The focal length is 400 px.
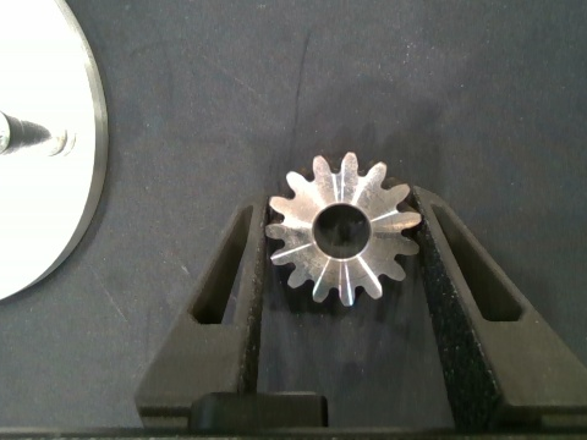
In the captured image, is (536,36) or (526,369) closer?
(526,369)

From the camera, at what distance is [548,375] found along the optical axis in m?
0.07

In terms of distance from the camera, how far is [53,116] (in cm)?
13.0

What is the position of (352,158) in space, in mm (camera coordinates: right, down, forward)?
(16, -17, 109)

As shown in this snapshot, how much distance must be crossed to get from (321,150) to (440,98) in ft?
0.13

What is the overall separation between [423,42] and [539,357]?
3.64 inches

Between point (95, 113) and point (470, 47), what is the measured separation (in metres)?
0.12

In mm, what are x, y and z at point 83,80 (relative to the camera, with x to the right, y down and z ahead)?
(-67, -45, 127)

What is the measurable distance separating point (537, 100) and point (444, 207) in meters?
0.05

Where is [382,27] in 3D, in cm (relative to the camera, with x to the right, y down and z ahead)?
(2.7, -5.8, 11.9)

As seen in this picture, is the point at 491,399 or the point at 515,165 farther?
the point at 515,165

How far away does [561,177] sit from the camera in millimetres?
119

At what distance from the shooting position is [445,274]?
3.44 inches

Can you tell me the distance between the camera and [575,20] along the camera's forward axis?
0.366ft

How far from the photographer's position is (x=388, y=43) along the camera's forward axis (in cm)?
11.9

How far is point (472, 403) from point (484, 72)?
93 millimetres

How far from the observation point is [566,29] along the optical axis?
0.368 ft

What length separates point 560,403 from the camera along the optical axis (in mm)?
61

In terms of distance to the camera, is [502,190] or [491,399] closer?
[491,399]

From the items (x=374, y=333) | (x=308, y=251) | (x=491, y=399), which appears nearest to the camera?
(x=491, y=399)

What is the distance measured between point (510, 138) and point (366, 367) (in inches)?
3.50

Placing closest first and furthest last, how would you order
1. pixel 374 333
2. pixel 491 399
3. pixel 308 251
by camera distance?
pixel 491 399, pixel 308 251, pixel 374 333

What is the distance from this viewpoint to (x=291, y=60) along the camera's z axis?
0.407 ft
